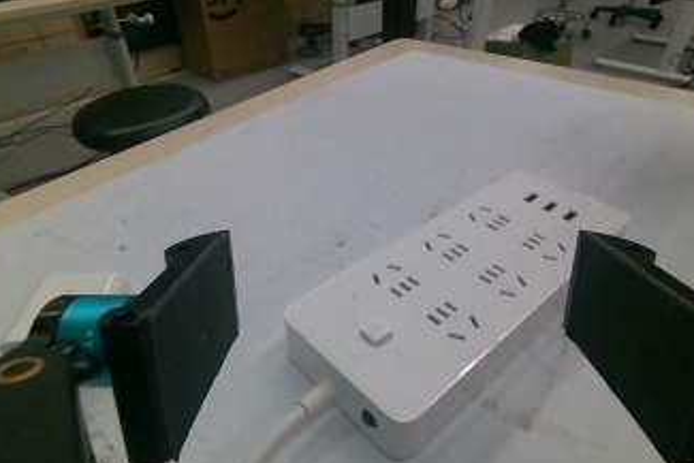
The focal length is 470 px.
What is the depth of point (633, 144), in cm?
43.8
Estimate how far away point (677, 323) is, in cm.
7.3
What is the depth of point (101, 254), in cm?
31.1
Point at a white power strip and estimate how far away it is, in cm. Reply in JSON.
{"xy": [419, 323], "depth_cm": 22.4}
